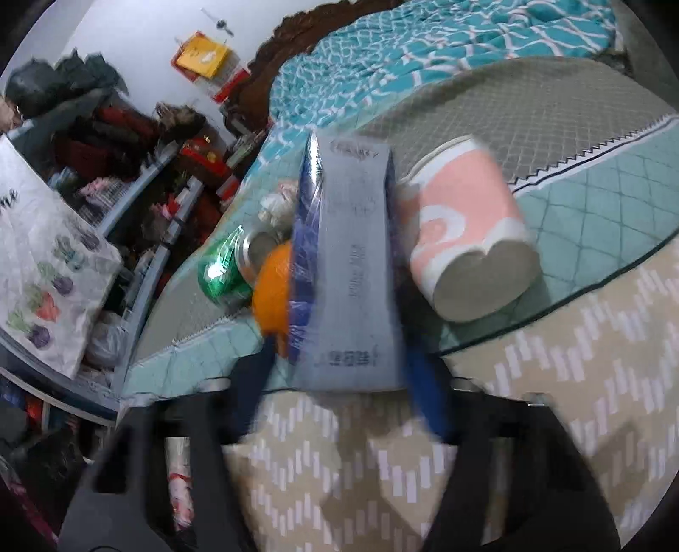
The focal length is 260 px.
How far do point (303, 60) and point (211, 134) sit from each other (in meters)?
1.004

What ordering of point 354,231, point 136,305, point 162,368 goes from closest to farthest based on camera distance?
point 354,231, point 162,368, point 136,305

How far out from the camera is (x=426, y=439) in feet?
0.319

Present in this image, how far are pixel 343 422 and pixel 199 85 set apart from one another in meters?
2.441

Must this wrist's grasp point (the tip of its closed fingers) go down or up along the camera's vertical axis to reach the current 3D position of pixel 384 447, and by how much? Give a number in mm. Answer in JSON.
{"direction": "down", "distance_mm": 49}

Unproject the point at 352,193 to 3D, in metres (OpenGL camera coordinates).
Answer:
(0.006, 0.035, -0.112)

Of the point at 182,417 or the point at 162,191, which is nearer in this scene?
the point at 182,417

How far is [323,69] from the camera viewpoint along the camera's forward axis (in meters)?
1.263

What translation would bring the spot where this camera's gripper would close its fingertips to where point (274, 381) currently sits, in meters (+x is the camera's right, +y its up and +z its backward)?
(-0.048, -0.042, -0.046)

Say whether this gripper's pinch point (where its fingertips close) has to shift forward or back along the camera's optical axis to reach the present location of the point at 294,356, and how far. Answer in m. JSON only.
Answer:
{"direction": "back", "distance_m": 0.034}

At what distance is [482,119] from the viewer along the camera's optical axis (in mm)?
195

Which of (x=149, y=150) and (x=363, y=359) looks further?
(x=149, y=150)

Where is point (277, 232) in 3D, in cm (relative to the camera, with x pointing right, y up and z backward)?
(-6.2, 4.2, -25.7)

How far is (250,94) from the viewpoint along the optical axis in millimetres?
1649

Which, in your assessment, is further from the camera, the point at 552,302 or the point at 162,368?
the point at 162,368

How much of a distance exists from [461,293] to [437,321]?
0.116 ft

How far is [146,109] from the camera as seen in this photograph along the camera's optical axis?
1503mm

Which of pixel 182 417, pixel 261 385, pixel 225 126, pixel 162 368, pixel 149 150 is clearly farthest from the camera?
pixel 225 126

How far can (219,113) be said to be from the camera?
1.740m

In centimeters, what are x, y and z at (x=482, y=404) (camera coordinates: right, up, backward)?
(4.5, -4.1, -6.6)

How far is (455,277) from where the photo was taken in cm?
9.3

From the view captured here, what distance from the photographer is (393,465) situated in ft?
0.321

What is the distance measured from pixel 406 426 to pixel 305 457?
0.066 m

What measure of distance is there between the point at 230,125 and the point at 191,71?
65.6cm

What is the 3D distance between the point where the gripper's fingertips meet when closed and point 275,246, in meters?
0.152

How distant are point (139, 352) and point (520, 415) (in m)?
0.703

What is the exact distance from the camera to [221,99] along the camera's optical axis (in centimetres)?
165.6
